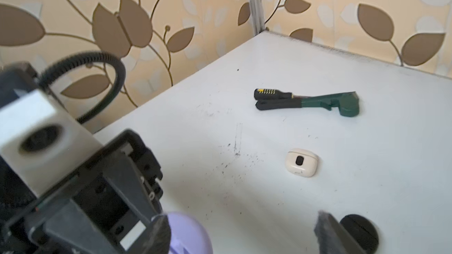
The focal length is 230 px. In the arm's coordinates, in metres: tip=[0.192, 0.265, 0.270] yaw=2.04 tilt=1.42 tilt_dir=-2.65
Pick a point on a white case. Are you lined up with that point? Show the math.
White case: at (301, 164)
Where the gripper would land, going straight down: below the image
Offset right in the image ≈ 0.064 m
Offset up in the image ≈ 0.206 m
Image right, in the arm's axes = (cos(yaw), sin(yaw)) = (cos(2.04), sin(2.04)) = (-0.452, 0.892)
Image up, in the arm's axes = (-sin(yaw), cos(yaw)) = (-0.892, -0.452)
Move = offset right × image right + offset up × image up = 0.064 × (-0.452, 0.892) + 0.206 × (-0.892, -0.452) = (-0.213, -0.036) m
New position = tip + move = (0.192, 0.265) + (-0.213, -0.036) = (-0.021, 0.229) m
Length of the move = √((-0.213)² + (-0.036)²) = 0.216 m
Lined up (within 0.02 m)? 0.216 ≥ 0.02, so no
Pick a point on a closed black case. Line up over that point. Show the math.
Closed black case: at (360, 233)
Where the gripper would land, going straight down: below the image
Offset right in the image ≈ 0.117 m
Offset up in the image ≈ 0.099 m
Image right, in the arm's axes = (cos(yaw), sin(yaw)) = (cos(2.04), sin(2.04)) = (-0.452, 0.892)
Image up, in the arm's axes = (-sin(yaw), cos(yaw)) = (-0.892, -0.452)
Move = offset right × image right + offset up × image up = 0.117 × (-0.452, 0.892) + 0.099 × (-0.892, -0.452) = (-0.141, 0.060) m
New position = tip + move = (0.192, 0.265) + (-0.141, 0.060) = (0.051, 0.325) m
Length of the move = √((-0.141)² + 0.060²) = 0.153 m
Lined up before the move (within 0.02 m)? 0.153 ≥ 0.02, so no
